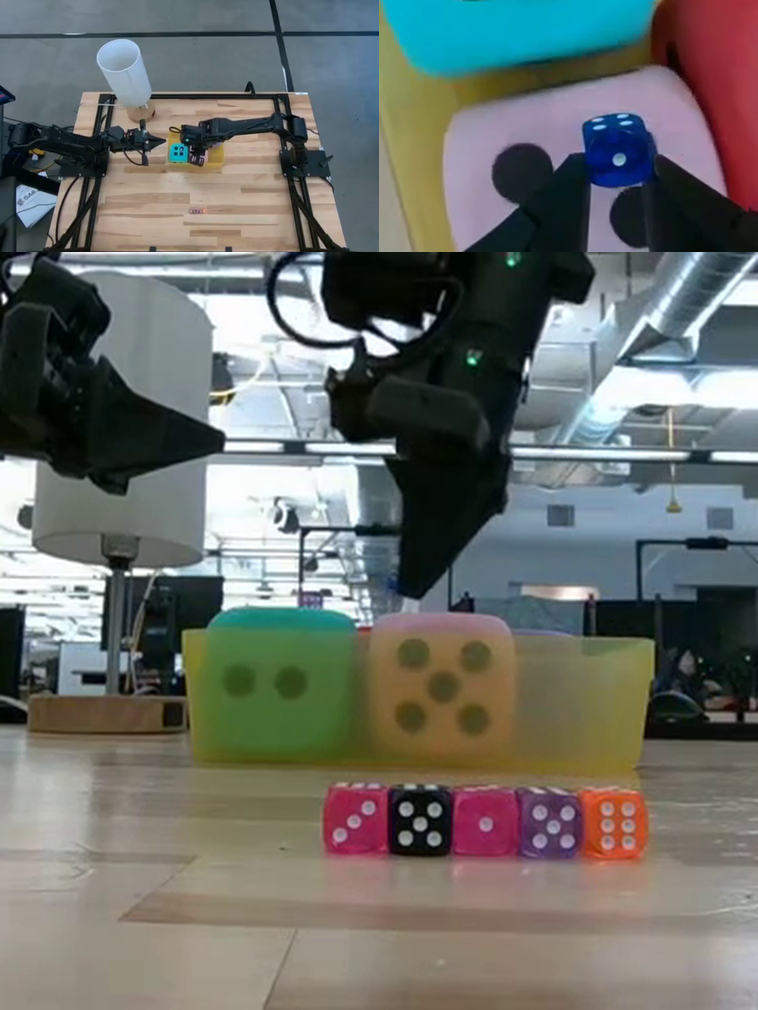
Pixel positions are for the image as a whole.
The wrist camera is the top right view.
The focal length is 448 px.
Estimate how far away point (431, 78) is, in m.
0.20
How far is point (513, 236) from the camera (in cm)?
6.5
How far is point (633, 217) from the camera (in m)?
0.12
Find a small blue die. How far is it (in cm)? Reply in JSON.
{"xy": [615, 149], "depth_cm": 9.9}
